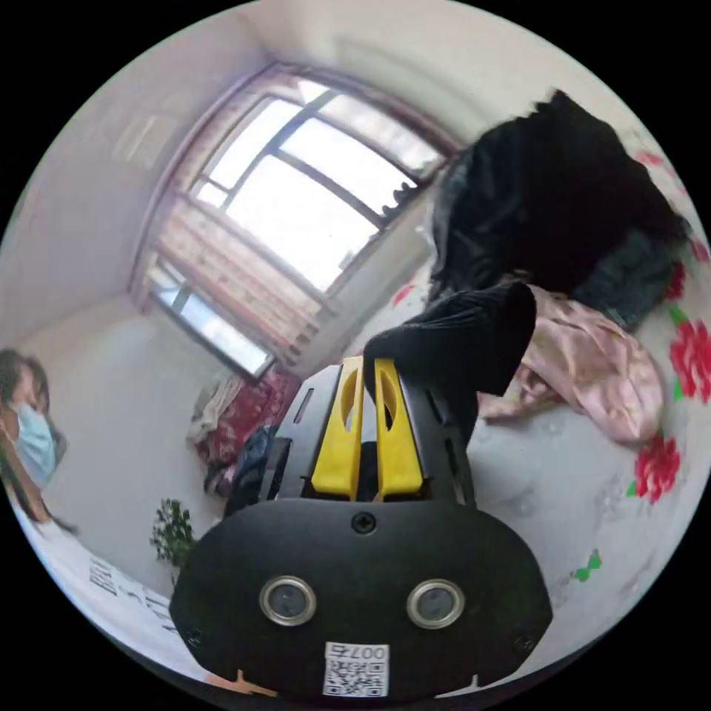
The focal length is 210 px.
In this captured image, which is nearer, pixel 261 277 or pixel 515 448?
pixel 515 448

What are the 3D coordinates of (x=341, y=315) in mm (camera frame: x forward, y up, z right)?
(1779, 397, -132)

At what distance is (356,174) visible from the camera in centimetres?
153.0

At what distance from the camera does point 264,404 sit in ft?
5.572

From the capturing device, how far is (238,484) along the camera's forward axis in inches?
31.40

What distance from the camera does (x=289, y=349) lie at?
1985 mm

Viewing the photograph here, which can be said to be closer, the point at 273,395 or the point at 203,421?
the point at 203,421

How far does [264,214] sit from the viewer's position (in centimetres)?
162.0

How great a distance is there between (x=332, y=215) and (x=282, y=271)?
2.372ft

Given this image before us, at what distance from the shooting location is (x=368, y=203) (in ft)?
5.424

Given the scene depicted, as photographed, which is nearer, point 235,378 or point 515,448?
point 515,448

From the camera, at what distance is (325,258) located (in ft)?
5.936

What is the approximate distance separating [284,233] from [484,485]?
7.252ft

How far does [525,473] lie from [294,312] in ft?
6.265

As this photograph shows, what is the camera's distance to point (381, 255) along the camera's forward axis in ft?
5.116

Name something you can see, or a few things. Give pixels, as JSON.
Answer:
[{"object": "plant", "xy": [174, 533]}, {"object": "person", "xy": [29, 436]}]

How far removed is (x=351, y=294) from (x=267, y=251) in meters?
0.852

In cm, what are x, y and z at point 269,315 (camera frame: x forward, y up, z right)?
(184.9, 43.3, -82.1)
